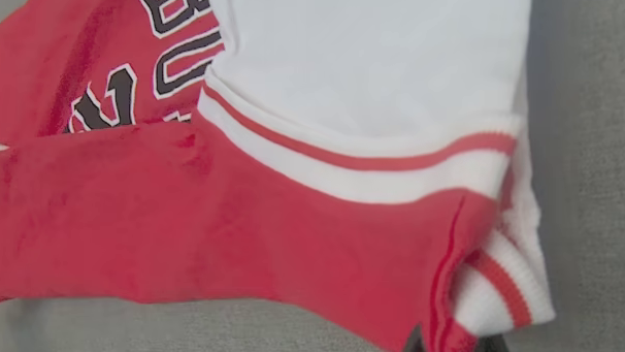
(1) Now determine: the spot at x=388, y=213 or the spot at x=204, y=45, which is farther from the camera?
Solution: spot at x=204, y=45
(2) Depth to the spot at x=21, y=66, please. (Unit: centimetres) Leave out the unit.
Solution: 34.5
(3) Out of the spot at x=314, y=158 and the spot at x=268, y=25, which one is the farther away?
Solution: spot at x=268, y=25
